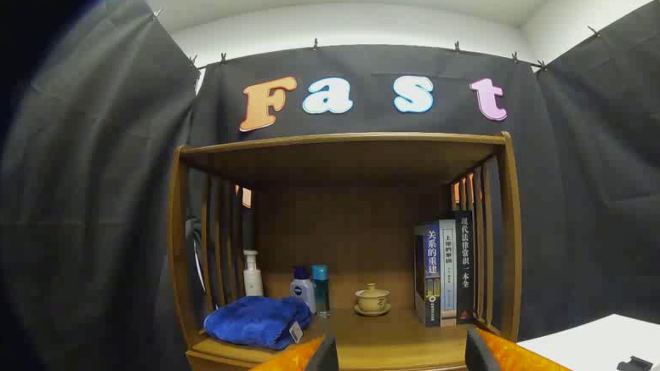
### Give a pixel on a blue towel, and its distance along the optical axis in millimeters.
(257, 322), 433 millimetres

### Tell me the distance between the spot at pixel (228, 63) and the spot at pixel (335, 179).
1485 millimetres

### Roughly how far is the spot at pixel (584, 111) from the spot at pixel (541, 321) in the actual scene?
1295 millimetres

